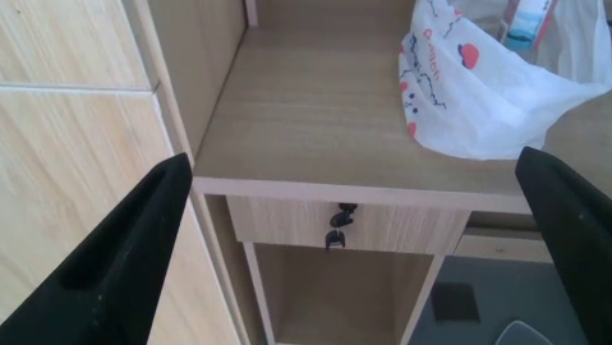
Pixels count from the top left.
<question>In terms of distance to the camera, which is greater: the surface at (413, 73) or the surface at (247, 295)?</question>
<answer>the surface at (247, 295)</answer>
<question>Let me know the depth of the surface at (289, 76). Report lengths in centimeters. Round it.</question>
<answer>57 centimeters</answer>
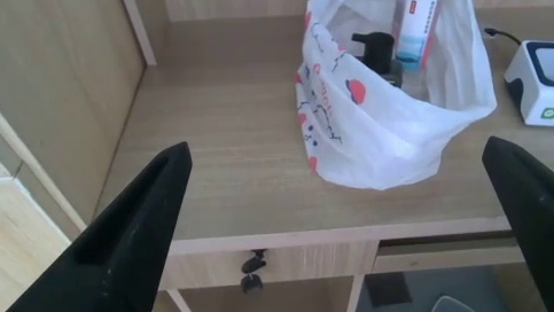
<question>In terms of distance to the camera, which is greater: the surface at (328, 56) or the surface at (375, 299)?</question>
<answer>the surface at (375, 299)</answer>
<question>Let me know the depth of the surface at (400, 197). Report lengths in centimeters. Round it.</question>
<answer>41 centimeters</answer>
